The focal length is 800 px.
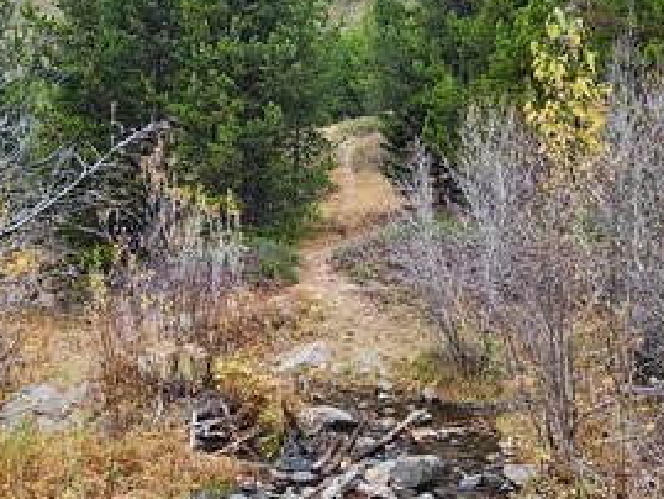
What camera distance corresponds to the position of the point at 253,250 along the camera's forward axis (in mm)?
14622

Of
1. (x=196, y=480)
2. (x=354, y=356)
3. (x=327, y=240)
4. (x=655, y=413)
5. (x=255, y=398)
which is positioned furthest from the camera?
(x=327, y=240)

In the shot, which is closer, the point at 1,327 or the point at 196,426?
the point at 1,327

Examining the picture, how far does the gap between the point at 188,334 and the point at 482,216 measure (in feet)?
11.2

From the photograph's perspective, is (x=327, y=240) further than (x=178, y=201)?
Yes

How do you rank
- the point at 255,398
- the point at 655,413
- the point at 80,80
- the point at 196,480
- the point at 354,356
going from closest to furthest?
the point at 655,413 < the point at 196,480 < the point at 255,398 < the point at 354,356 < the point at 80,80

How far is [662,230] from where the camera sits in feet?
15.3

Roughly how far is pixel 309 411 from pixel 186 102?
7.60 metres

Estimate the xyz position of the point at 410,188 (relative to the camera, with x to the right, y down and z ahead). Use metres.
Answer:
(1.18, -0.87, 12.07)

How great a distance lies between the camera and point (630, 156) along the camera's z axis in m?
6.02

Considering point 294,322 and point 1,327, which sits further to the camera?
point 294,322

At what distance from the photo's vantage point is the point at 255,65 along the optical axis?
49.9 feet

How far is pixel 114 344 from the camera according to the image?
27.0ft

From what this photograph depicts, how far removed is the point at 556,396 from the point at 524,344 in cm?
71

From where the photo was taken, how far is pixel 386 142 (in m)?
19.5

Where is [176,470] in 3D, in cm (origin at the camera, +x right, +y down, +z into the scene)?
(-130, 187, 665)

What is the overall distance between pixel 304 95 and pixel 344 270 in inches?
138

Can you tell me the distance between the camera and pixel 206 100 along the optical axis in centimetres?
1457

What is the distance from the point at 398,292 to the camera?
529 inches

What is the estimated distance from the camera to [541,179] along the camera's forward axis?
7831 millimetres

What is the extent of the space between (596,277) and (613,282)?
774 millimetres

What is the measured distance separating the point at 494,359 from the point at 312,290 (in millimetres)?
5645

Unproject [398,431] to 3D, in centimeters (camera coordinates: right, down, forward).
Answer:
(71, 195, 842)
